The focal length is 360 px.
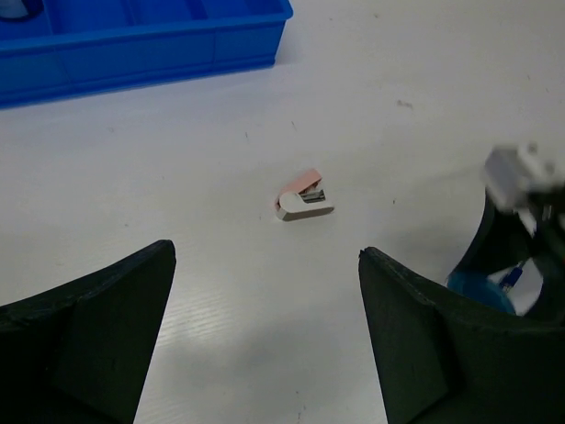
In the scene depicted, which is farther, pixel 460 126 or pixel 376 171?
pixel 460 126

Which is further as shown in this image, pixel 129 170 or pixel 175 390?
pixel 129 170

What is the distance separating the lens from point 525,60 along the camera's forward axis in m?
0.617

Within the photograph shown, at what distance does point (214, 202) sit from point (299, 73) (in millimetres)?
224

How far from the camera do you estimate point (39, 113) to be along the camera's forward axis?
388 mm

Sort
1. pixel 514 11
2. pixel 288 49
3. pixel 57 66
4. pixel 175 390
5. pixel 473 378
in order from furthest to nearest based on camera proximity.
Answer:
pixel 514 11, pixel 288 49, pixel 57 66, pixel 175 390, pixel 473 378

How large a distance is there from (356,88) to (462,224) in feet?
0.762

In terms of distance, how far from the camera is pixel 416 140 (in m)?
0.498

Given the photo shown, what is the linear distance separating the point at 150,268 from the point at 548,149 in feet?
2.086

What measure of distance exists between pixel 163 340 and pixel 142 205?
13.9 centimetres

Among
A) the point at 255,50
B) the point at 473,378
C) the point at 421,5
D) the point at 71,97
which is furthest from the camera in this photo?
the point at 421,5

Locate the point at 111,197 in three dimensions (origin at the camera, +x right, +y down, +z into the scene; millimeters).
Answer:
(-179, -15, 375)

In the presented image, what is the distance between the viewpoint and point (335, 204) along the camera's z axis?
0.433m

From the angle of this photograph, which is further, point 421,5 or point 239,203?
point 421,5

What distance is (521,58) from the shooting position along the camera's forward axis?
0.617 meters

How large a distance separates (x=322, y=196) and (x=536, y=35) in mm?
562

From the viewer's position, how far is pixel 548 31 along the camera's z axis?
0.661 m

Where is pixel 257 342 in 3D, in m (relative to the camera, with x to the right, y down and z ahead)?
(-0.025, 0.130, 0.358)

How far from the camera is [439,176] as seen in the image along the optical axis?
0.485m

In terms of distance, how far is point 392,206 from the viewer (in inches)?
17.76

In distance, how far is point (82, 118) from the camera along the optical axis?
39.7 cm

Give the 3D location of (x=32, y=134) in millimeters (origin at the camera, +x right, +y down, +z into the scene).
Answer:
(-266, -83, 378)

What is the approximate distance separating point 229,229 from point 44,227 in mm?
181
